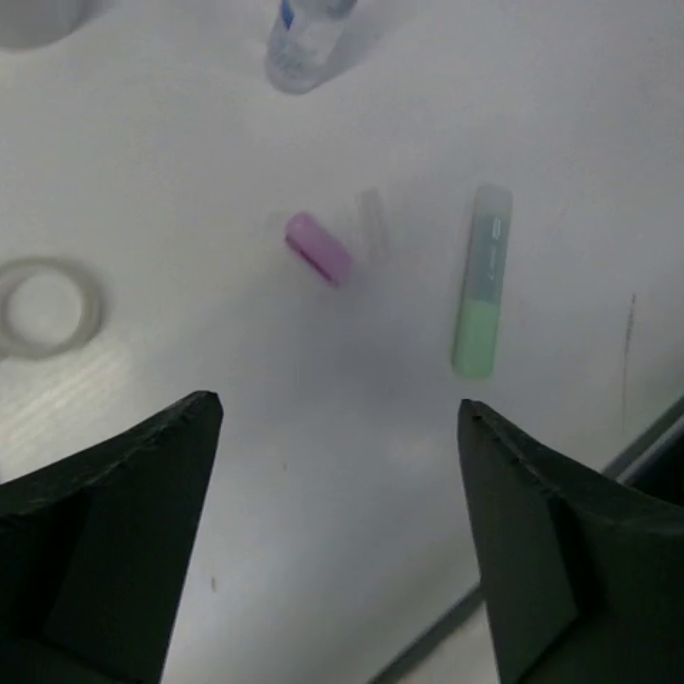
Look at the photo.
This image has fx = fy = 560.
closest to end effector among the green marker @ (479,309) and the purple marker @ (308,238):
the purple marker
